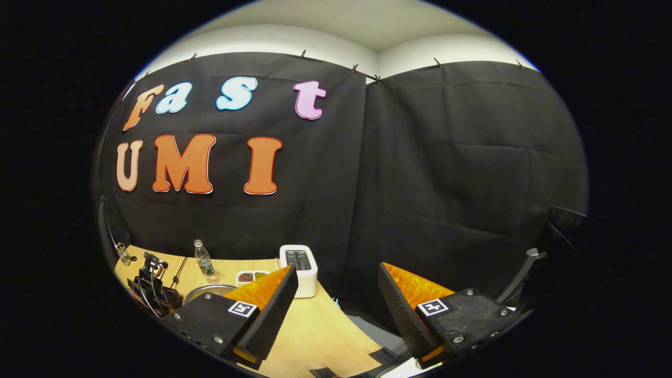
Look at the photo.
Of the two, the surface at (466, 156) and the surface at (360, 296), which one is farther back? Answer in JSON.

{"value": "surface at (360, 296)"}

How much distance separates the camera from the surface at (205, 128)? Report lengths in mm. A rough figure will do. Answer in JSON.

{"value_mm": 585}

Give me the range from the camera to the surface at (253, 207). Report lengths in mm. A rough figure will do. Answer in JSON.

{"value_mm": 791}

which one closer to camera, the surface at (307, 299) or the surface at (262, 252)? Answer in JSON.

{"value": "surface at (307, 299)"}

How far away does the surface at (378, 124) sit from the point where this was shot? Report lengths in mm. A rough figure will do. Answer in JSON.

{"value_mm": 956}

